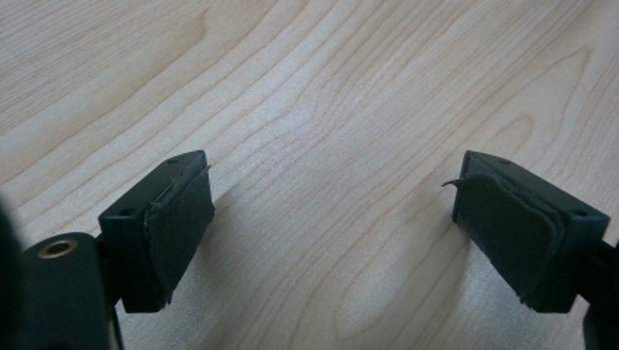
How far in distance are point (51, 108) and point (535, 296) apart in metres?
0.162

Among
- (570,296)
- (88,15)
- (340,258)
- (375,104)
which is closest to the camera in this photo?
(570,296)

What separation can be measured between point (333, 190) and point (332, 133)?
2.2 centimetres

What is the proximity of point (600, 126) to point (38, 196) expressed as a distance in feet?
0.651

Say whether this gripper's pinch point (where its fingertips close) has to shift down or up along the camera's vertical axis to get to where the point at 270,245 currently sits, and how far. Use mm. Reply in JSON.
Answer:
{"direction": "down", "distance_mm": 20}

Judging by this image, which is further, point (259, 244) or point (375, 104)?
point (375, 104)

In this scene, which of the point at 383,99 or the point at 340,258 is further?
the point at 383,99

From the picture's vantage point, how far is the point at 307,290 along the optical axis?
92 mm

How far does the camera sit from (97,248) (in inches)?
2.42

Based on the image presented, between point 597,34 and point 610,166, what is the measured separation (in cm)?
6.6

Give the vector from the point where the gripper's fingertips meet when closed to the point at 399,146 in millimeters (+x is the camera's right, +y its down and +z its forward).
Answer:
(22, -12, 0)

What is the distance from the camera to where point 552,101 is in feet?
0.395

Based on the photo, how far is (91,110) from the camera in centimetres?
11.8

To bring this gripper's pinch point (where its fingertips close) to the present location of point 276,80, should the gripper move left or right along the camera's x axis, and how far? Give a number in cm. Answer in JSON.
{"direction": "left", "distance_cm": 2.3}

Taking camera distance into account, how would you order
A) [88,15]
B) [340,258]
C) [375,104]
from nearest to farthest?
[340,258], [375,104], [88,15]

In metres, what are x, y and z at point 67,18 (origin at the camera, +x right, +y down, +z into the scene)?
(-0.107, -0.070, 0.139)

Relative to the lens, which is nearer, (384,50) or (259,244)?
(259,244)

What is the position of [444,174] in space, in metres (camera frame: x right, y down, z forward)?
(0.046, 0.000, 0.107)

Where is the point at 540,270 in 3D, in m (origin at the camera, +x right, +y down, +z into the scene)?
(0.046, 0.019, 0.063)

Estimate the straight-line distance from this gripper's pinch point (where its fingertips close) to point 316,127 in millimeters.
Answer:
21

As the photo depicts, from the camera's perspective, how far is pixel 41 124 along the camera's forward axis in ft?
0.379

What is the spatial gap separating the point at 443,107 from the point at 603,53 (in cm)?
7.7

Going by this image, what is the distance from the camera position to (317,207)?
102 mm

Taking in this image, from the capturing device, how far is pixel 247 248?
9.7 cm

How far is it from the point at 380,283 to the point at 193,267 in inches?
2.18

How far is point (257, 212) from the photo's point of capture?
10.1 cm

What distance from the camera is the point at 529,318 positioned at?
8.9 cm
